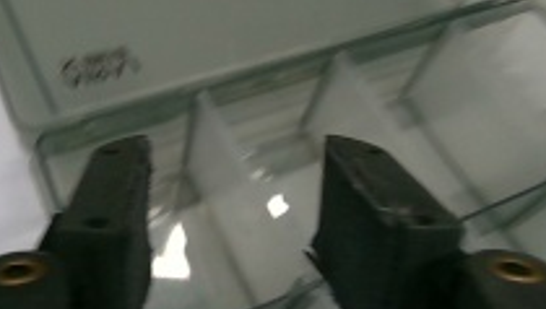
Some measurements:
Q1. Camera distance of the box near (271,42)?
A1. I'd estimate 8.9 in.

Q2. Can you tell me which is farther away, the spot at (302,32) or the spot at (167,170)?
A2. the spot at (302,32)

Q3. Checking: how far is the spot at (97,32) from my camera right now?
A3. Approximately 8.3 in.

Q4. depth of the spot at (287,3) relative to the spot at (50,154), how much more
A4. Something like 3.7 in.

